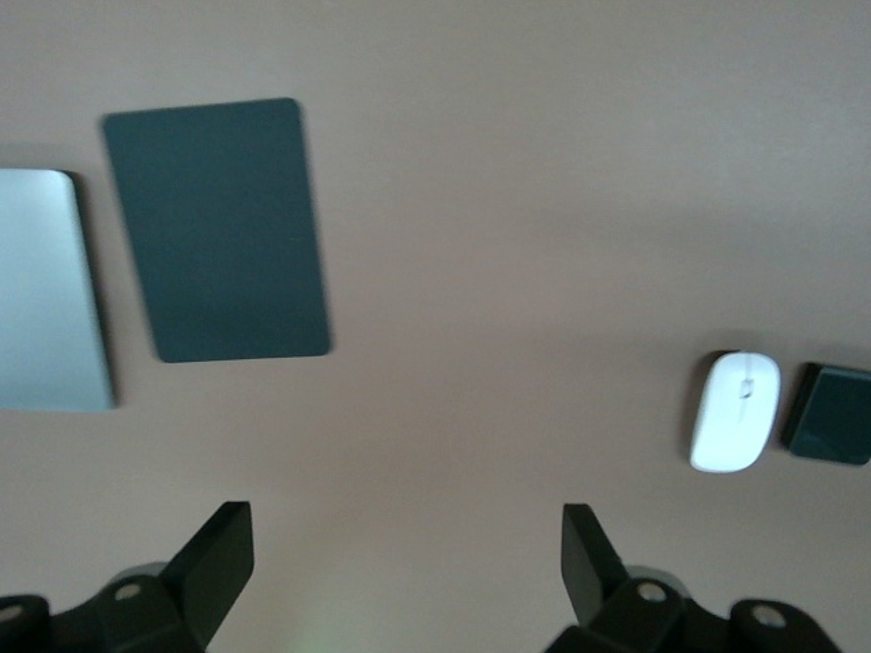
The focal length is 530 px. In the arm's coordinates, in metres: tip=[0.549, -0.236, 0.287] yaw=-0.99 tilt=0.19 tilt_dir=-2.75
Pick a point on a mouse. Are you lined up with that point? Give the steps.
Mouse: at (742, 387)
Where the gripper would land: (439, 312)
Gap right in the image ~ 0.250 m
Gap up in the image ~ -0.061 m
Image right, in the arm's axes = (cos(yaw), sin(yaw)) = (cos(-0.99), sin(-0.99)) = (0.549, -0.836)
Image up, in the arm's axes = (-sin(yaw), cos(yaw)) = (0.836, 0.549)
Move = gap right * image right + gap up * image up = 0.250 * (0.549, -0.836) + (-0.061) * (0.836, 0.549) = (0.086, -0.242) m
Goal = tip + move = (0.549, -0.236) + (0.086, -0.242) = (0.635, -0.478) m
Length of the move = sqrt(0.086**2 + (-0.242)**2) = 0.257 m
Lined up (within 0.02 m)? 0.257 >= 0.02, so no
